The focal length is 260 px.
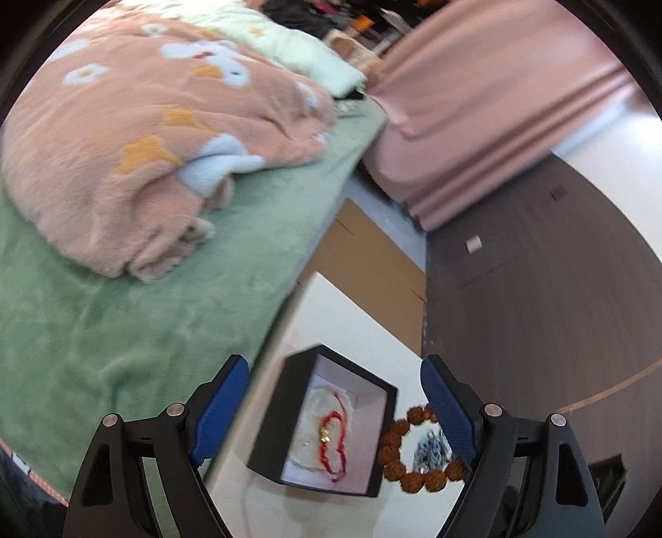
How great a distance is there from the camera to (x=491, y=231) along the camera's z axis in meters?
1.18

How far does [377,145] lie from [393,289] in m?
0.78

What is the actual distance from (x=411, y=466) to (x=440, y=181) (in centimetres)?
148.5

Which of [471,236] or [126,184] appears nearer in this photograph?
[126,184]

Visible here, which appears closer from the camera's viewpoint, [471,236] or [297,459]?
[297,459]

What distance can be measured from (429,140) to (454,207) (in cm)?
46.3

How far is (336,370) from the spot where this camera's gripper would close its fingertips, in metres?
0.10

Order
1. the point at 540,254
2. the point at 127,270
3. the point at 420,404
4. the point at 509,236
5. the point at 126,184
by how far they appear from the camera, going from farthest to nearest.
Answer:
the point at 509,236 > the point at 540,254 > the point at 420,404 > the point at 127,270 > the point at 126,184

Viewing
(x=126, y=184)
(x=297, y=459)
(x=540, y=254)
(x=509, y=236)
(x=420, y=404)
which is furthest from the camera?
(x=509, y=236)

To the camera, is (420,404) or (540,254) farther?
(540,254)

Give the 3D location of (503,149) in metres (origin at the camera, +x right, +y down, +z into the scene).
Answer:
(0.971, -0.789, 1.051)

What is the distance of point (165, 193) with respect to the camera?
0.551ft

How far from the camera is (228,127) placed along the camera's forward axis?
8.62 inches

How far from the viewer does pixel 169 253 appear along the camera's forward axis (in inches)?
7.51

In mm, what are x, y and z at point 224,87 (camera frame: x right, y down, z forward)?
(-137, -252, 226)

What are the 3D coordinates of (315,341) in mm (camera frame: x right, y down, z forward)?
(-19, 56, 264)

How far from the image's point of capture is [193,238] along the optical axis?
0.20 m

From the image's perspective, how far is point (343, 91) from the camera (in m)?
0.55

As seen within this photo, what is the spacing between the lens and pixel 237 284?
23.6 cm

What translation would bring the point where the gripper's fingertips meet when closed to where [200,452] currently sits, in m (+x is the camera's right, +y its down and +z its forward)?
(-0.040, 0.015, -0.073)

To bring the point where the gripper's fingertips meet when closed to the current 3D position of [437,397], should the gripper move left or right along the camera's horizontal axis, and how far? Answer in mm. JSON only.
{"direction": "right", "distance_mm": 42}

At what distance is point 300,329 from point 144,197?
7.67 inches

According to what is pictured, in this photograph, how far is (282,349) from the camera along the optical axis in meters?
0.24

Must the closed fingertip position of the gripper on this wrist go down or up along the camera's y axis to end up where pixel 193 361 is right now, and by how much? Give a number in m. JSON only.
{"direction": "down", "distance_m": 0.025}

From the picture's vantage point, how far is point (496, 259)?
1.04 metres

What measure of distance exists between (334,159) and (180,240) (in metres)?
0.38

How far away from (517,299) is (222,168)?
41.78 inches
